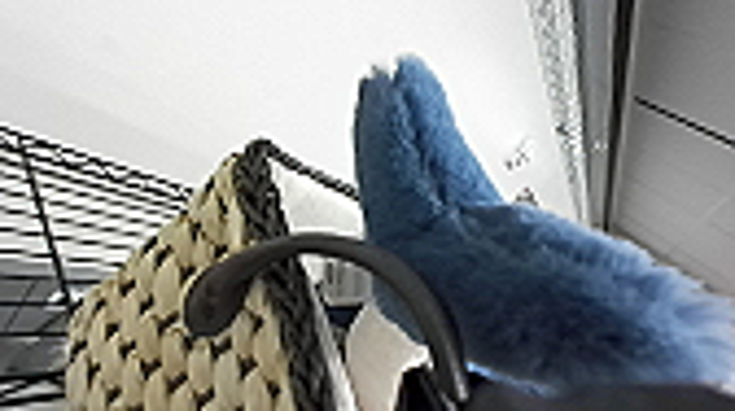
How far away does the spot at x=120, y=181 sit from the point where this was shot, in metres? Answer: 0.61m
Is the spot at x=636, y=225 or the spot at x=724, y=277 the nearer one? Answer: the spot at x=724, y=277
What distance is there between the spot at x=592, y=207 and the spot at x=37, y=89, in metres? Answer: 2.90m
The spot at x=37, y=89: more than 0.7m from the lens or not? True or false? Answer: false
Judging by depth only, is the spot at x=203, y=107 nearer to the viewer than the spot at x=627, y=203? True or false? Answer: true
Judge whether the spot at x=592, y=207 lies more than 1.6m away from the camera. True or false? Answer: true
dist the spot at x=203, y=107 to the spot at x=724, y=277, in metres? Answer: 3.54m
